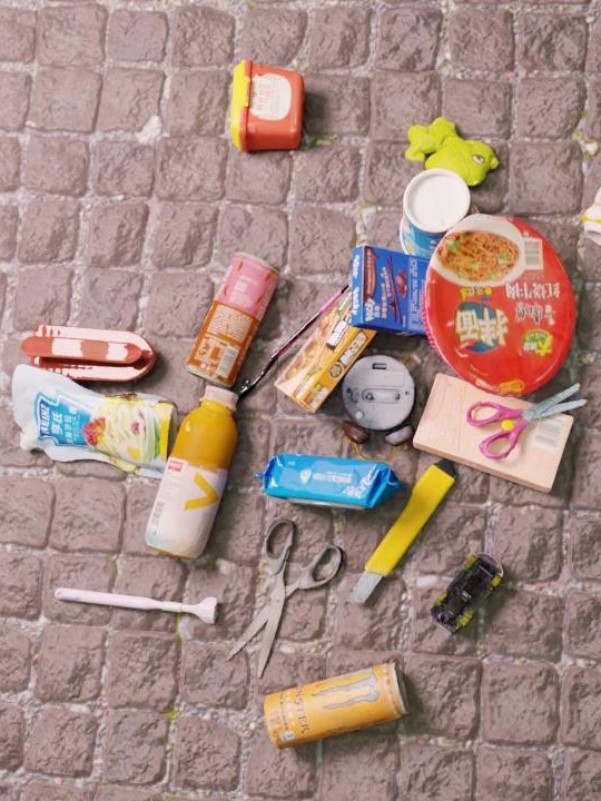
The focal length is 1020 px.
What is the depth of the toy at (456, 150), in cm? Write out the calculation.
Edges: (410, 126), (493, 170)
Actual size parallel to the image plane ≈ 10.6 cm
Apparent size = √((493 - 410)² + (170 - 126)²) = 94 px
Depth = focal length · actual size / apparent size = 1020 · 10.6 / 94 = 115.0 cm
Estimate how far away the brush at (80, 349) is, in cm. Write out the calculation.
Edges: (20, 348), (155, 359)
Actual size parallel to the image plane ≈ 15.3 cm
Apparent size = √((155 - 20)² + (359 - 348)²) = 135 px
Depth = focal length · actual size / apparent size = 1020 · 15.3 / 135 = 115.6 cm
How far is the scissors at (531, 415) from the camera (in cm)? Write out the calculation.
Edges: (479, 446), (586, 399)
Actual size parallel to the image plane ≈ 12.6 cm
Apparent size = √((586 - 479)² + (446 - 399)²) = 117 px
Depth = focal length · actual size / apparent size = 1020 · 12.6 / 117 = 109.8 cm
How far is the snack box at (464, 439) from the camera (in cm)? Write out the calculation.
Edges: (423, 409), (562, 456)
Actual size parallel to the image plane ≈ 16.0 cm
Apparent size = √((562 - 423)² + (456 - 409)²) = 147 px
Depth = focal length · actual size / apparent size = 1020 · 16.0 / 147 = 111.0 cm
